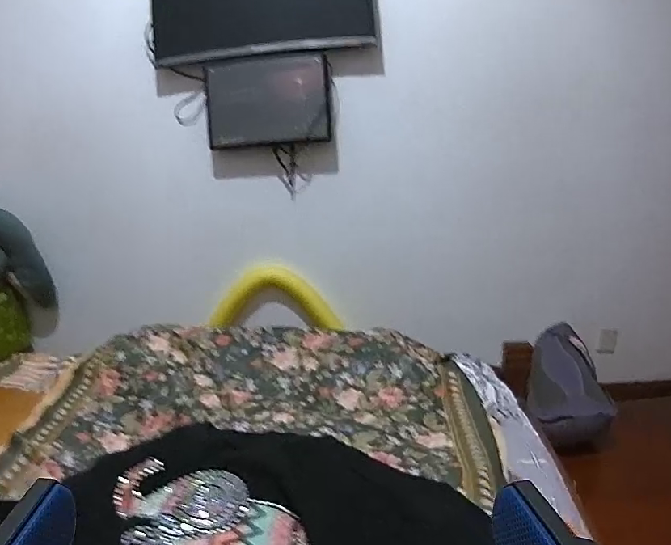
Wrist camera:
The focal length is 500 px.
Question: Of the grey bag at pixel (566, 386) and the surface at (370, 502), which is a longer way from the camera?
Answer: the grey bag at pixel (566, 386)

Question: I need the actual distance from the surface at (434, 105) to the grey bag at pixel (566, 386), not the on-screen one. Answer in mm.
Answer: 999 millimetres

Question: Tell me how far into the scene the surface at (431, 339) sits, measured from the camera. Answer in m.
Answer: 1.765 metres

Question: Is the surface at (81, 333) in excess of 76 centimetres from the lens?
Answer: yes

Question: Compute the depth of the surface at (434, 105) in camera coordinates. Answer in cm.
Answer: 158.7 centimetres

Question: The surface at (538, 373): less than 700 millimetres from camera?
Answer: no

